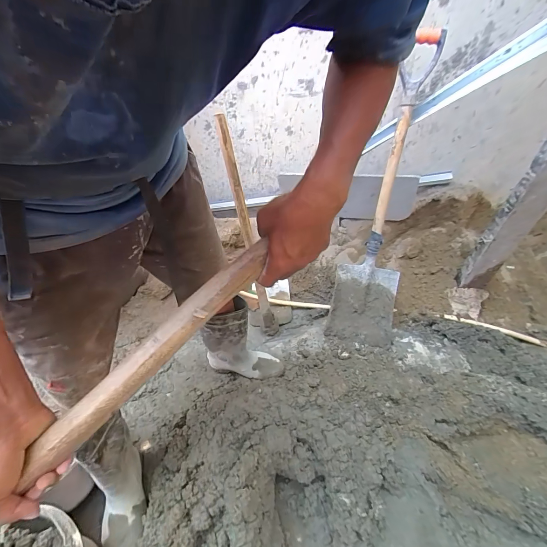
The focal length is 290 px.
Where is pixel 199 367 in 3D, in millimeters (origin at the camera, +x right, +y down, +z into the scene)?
(-271, 345, 1053)

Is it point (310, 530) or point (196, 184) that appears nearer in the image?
point (196, 184)

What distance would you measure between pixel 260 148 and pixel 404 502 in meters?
1.306

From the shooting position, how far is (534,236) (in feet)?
4.340

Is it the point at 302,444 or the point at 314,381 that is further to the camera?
the point at 314,381

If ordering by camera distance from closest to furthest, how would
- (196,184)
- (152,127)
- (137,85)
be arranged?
(137,85)
(152,127)
(196,184)

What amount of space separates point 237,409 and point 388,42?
0.807 m

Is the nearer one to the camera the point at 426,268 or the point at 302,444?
the point at 302,444

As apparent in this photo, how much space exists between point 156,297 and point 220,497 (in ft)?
2.518

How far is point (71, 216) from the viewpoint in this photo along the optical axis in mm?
388

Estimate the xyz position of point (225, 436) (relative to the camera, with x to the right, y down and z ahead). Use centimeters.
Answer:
(-12.2, 41.6, 73.3)

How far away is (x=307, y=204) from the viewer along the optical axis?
30.2 cm

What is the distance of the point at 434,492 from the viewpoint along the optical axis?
743mm

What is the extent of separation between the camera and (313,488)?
28.98 inches

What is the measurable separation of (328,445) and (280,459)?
4.91 inches

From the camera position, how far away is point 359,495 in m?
0.708

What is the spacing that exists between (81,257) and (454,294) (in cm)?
122.3

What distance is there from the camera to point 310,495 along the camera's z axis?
0.730 meters

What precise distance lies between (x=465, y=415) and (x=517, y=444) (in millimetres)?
115

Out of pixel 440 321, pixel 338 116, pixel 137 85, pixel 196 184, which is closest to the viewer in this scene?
pixel 137 85

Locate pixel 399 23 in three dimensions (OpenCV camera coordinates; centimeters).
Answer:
(11.5, -22.8, 26.2)

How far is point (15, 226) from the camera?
338 mm

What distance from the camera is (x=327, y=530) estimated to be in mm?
705
